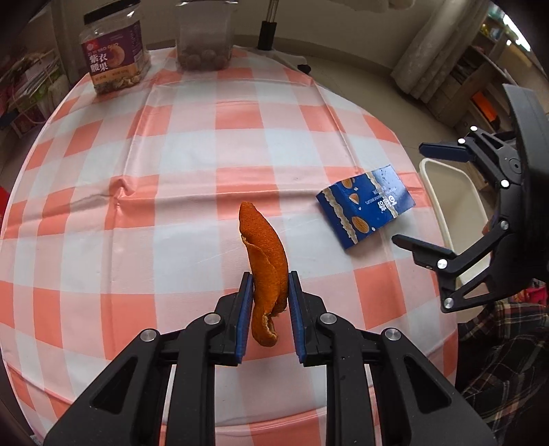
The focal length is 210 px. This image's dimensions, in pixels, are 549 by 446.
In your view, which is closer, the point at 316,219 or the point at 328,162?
the point at 316,219

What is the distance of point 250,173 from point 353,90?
99.4 centimetres

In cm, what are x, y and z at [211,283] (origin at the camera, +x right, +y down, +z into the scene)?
(-4.5, 4.3, 15.2)

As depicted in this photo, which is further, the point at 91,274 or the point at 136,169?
the point at 136,169

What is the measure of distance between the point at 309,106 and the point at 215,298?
0.27m

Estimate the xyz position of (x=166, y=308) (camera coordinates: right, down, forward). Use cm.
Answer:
(-7.8, 6.1, 13.7)

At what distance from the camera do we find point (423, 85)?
83.8cm

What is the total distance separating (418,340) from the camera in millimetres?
157

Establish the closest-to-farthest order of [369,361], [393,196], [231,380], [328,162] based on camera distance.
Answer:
1. [369,361]
2. [231,380]
3. [393,196]
4. [328,162]

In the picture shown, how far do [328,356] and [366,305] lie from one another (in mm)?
124

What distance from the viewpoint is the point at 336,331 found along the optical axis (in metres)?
0.07

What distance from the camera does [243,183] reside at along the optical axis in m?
0.19

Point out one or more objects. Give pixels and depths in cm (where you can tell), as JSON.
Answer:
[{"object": "labelled nut jar", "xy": [115, 51]}, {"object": "checked tablecloth", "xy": [172, 172], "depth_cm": 18.2}, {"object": "white bin", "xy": [443, 206]}, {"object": "plaid sleeve", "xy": [498, 360]}, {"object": "clear jar", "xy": [204, 38]}, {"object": "box", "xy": [365, 206], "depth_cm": 17.8}]

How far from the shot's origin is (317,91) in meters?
0.27

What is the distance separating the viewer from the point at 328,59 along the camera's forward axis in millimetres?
970

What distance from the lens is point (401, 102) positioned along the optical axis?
93.4 cm

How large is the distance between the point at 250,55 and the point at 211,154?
0.29 meters

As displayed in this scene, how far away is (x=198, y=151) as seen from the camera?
0.644ft
